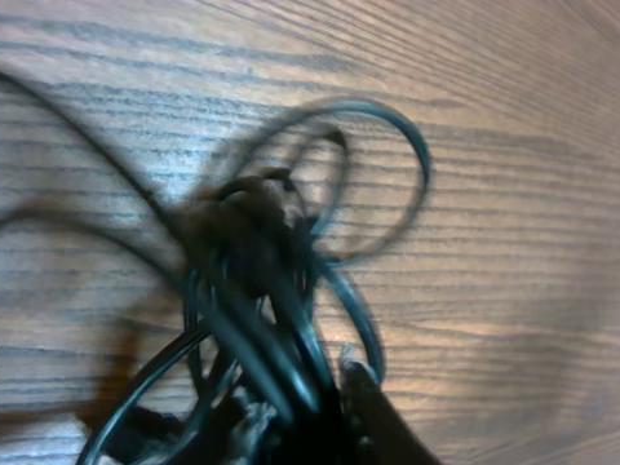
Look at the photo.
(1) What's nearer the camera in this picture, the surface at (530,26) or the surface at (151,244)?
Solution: The surface at (151,244), by the look of it.
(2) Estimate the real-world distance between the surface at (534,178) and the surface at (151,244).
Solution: Roughly 0.226 meters.
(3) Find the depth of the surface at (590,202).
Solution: 0.287 meters or so.
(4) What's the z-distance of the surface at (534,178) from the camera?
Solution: 0.259 meters or so.
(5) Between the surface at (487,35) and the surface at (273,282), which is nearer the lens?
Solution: The surface at (273,282) is in front.
